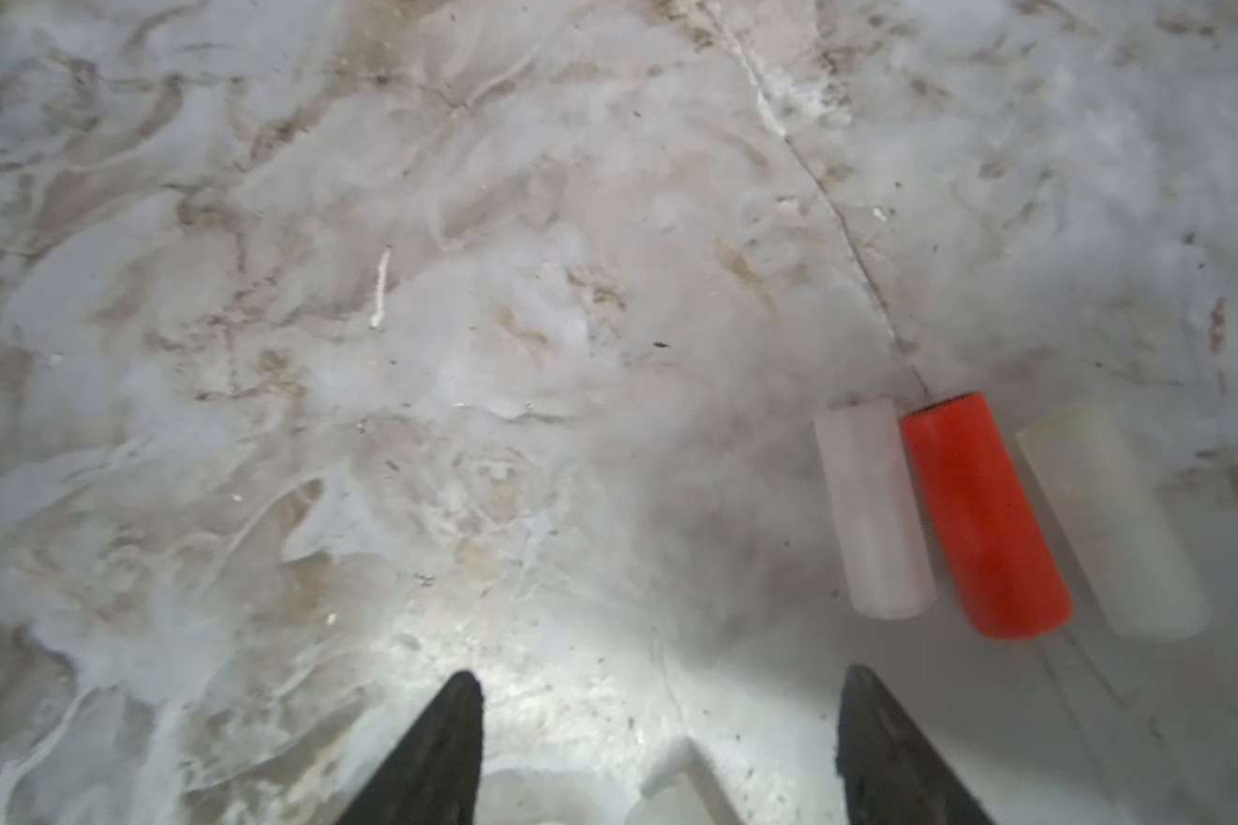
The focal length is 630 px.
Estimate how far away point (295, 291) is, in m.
0.165
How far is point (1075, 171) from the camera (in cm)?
12.2
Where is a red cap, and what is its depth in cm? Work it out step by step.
Location: (1003, 568)
Edges: (939, 540), (1028, 502)
Apparent size = sqrt((1028 - 939)^2 + (540 - 502)^2) = 97 px
Physical size ≈ 1.6 cm
Distance = focal length * physical size / apparent size = 630 * 1.6 / 97 = 10.4 cm
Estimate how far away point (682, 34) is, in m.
0.143
